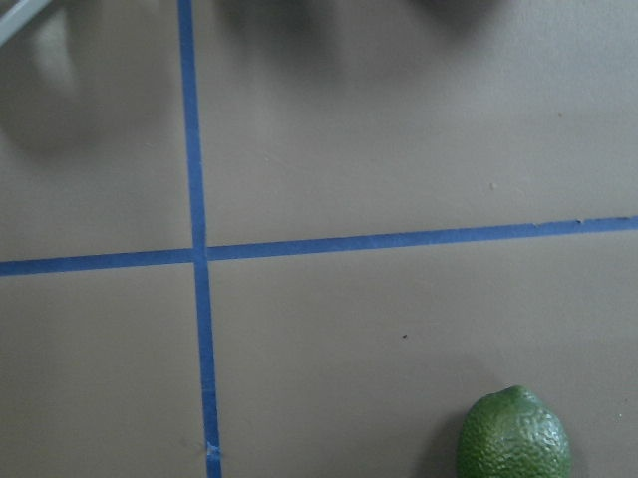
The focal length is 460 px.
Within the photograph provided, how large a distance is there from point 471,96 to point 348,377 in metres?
0.21

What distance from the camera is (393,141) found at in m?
0.33

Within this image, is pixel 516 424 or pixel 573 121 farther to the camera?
pixel 573 121

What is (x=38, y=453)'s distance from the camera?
31.3cm

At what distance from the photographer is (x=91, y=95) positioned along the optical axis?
1.052 ft

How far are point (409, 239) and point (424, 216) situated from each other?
0.02 m

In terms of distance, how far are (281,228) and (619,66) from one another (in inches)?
10.56

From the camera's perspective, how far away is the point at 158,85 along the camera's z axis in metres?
0.32

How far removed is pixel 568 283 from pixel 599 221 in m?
0.05

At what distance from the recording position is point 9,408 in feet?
1.03

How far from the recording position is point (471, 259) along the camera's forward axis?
0.32 meters

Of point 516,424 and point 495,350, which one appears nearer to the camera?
point 516,424

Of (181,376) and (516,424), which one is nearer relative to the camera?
(516,424)

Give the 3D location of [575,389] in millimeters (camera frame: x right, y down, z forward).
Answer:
(180, 104, 324)

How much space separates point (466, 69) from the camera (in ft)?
1.07

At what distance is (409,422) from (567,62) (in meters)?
0.28

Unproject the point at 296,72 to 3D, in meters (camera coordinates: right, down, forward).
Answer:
(-0.016, -0.119, 0.325)

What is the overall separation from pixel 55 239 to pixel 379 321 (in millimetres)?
230

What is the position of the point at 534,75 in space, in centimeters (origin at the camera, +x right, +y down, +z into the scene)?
(15.3, -11.8, 32.9)

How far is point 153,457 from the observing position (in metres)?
0.32

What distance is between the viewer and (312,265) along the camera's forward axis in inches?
12.65
